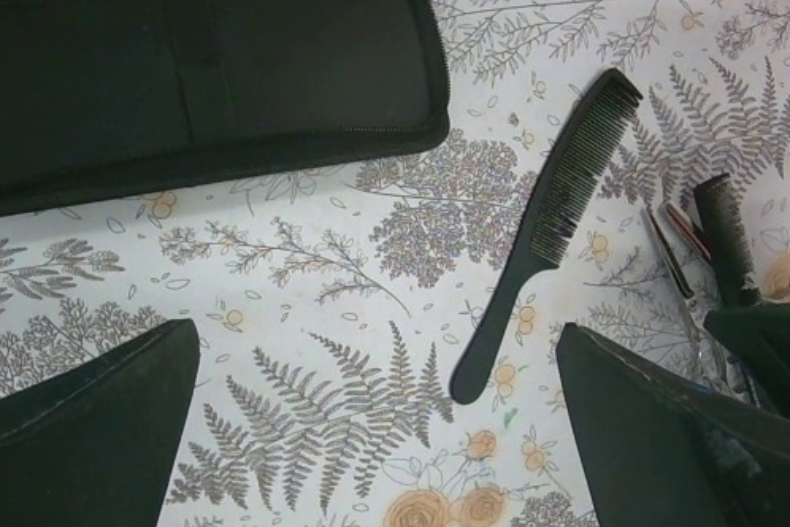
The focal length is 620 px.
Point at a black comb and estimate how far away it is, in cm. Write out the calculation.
Pixel: (584, 146)
Opposite edges: (458, 402), (622, 74)
Span in pixels = √((622 − 458)² + (402 − 74)²) = 367 px
True span ≈ 20.6 cm
Distance from the camera = focal length × true span ÷ span in pixels = 620 × 20.6 ÷ 367 = 34.8 cm
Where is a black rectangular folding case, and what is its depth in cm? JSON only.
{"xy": [105, 35], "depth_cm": 26.1}
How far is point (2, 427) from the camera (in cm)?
8.3
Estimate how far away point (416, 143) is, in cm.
28.8
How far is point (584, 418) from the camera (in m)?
0.135
